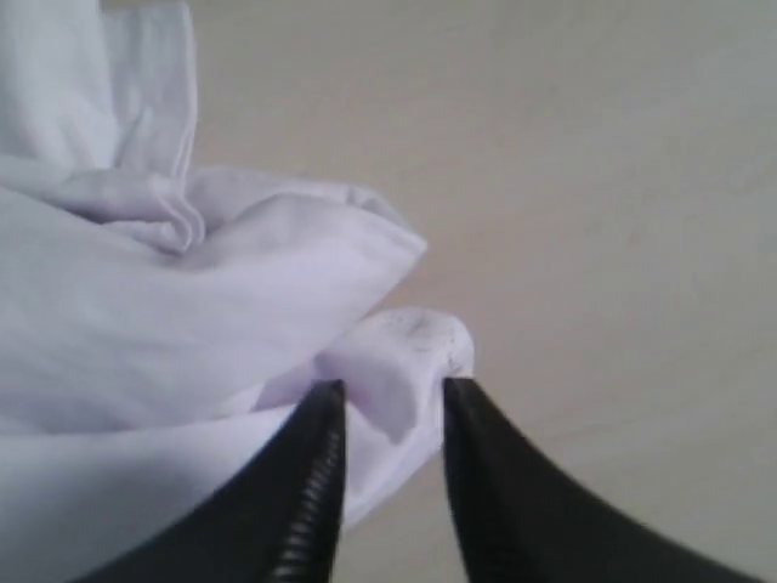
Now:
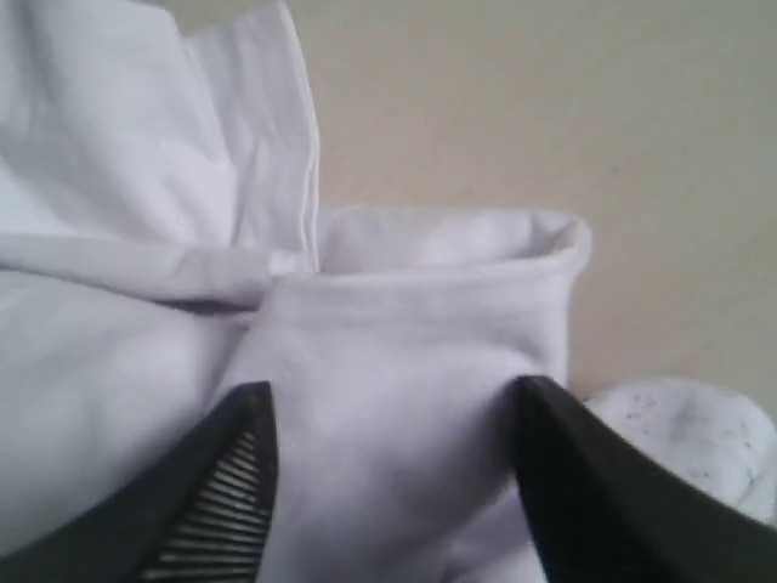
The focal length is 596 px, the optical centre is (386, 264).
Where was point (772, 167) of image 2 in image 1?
[481, 189]
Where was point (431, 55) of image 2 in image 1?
[279, 80]
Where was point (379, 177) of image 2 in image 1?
[229, 161]
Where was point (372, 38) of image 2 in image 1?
[237, 60]
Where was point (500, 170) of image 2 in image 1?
[318, 168]
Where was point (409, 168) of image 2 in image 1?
[253, 157]
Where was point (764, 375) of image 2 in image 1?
[468, 323]
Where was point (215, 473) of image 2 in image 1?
on the gripper
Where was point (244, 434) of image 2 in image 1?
on the gripper
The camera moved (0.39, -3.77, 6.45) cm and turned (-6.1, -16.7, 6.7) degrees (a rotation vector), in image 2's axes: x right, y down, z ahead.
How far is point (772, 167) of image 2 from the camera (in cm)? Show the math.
Match in image 1: (481, 189)
Lens distortion: small
Corrected for the turn = (481, 189) rotated by (6.1, 16.7, -6.7) degrees = (663, 90)
Parallax in x = 663 - 772 = -109 px
Pixels from centre = 663 - 386 = 277 px
Depth = (focal length * move right - pixels from centre * move ahead) / parallax = (596 * 0.39 - 277 * 6.45) / (-109) = (232.44 - 1786.65) / (-109) = -1554.21 / (-109) = 14.3 cm
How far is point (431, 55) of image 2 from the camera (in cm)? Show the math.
Match in image 1: (279, 80)
Lens distortion: small
Corrected for the turn = (279, 80) rotated by (6.1, 16.7, -6.7) degrees = (428, 15)
Parallax in y = 15 - 55 = -40 px
Pixels from centre = 15 - 264 = -249 px
Depth = (focal length * move down - pixels from centre * move ahead) / parallax = (596 * (-3.77) - (-249) * 6.45) / (-40) = (-2246.92 - (-1606.05)) / (-40) = -640.87 / (-40) = 16.0 cm
